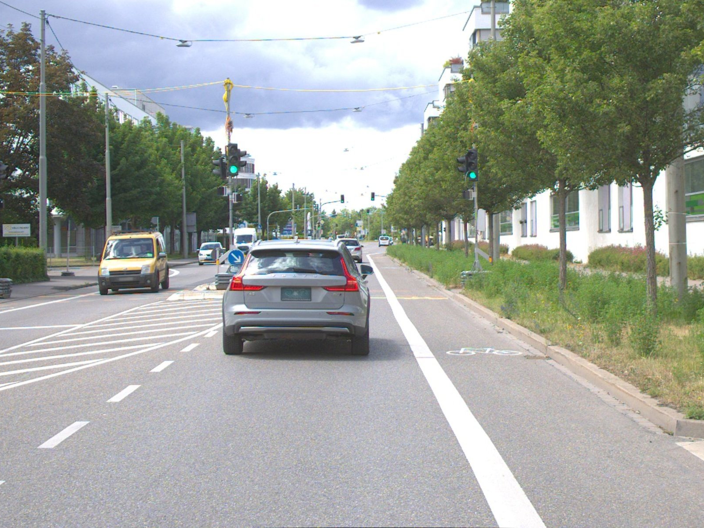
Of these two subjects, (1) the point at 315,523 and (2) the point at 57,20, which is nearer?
(1) the point at 315,523

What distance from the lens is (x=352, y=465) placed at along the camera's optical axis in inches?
398

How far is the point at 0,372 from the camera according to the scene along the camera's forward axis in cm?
1712

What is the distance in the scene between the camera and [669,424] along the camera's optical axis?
12.2 meters

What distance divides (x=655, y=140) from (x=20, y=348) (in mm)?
9399

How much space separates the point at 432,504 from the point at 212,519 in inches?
51.7

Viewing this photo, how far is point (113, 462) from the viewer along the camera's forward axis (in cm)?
1015

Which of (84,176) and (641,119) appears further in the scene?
(84,176)

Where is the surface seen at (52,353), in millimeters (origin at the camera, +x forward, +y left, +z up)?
(19669, 3899, -1158)

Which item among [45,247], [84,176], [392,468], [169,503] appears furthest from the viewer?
[84,176]

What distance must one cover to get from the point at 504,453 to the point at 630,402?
12.0 ft

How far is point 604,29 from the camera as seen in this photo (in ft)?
68.7

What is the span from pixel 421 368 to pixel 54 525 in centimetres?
960

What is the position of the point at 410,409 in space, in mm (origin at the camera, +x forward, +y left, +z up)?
(13400, -520, -1282)

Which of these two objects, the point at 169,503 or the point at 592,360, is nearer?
the point at 169,503

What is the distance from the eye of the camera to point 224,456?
1056 centimetres

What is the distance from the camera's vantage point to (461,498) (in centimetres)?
890

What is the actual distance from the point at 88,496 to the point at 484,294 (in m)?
26.8

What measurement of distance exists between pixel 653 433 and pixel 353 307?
6.81 m

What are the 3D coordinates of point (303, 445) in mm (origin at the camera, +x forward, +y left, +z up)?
(11011, 355, -1319)

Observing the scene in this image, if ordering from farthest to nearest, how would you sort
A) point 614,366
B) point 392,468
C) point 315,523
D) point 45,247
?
point 45,247 > point 614,366 > point 392,468 > point 315,523

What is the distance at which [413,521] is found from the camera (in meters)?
8.21

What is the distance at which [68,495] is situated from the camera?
8.90m
